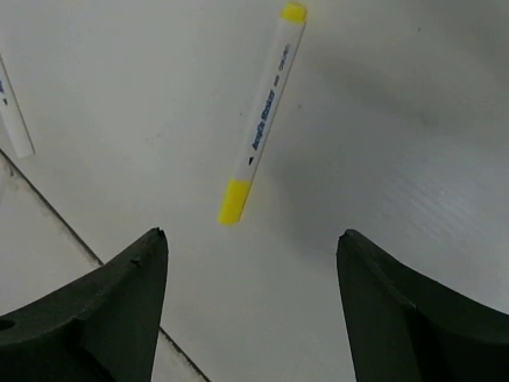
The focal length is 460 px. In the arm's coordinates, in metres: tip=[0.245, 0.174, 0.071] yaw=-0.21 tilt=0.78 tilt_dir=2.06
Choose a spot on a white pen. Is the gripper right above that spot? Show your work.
White pen: pixel (292, 18)
Where the gripper would land: (349, 174)
Gap right in the image: about -0.028 m
Gap up in the image: about 0.071 m
Image right, in the arm's axes = (cos(yaw), sin(yaw)) = (cos(-0.21), sin(-0.21)) = (0.978, -0.208)
Image up, in the arm's axes = (-sin(yaw), cos(yaw)) = (0.208, 0.978)
Move = gap right * image right + gap up * image up = -0.028 * (0.978, -0.208) + 0.071 * (0.208, 0.978) = (-0.013, 0.075) m
Target = tip + move = (0.245, 0.174) + (-0.013, 0.075) = (0.232, 0.249) m
Length of the move = sqrt((-0.013)^2 + 0.075^2) = 0.076 m
Lined up (within 0.02 m)? 0.076 >= 0.02, so no
